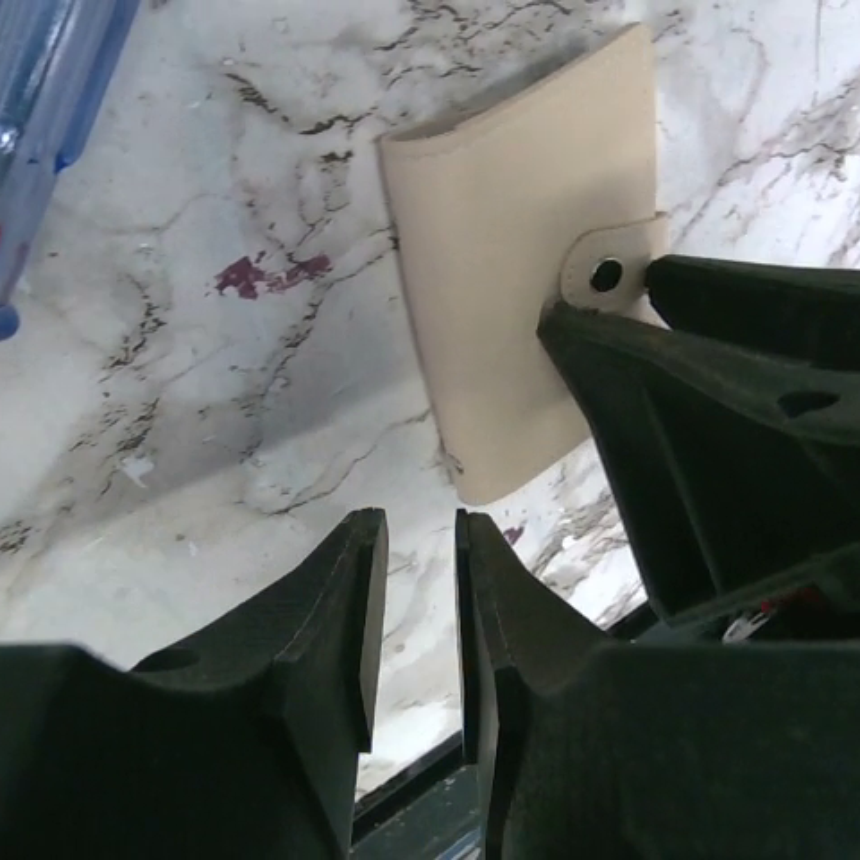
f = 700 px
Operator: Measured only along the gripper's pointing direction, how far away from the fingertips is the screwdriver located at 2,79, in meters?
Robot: Measured along the approach axis, the fingertips are short of the screwdriver located at 2,79 by 0.012m.
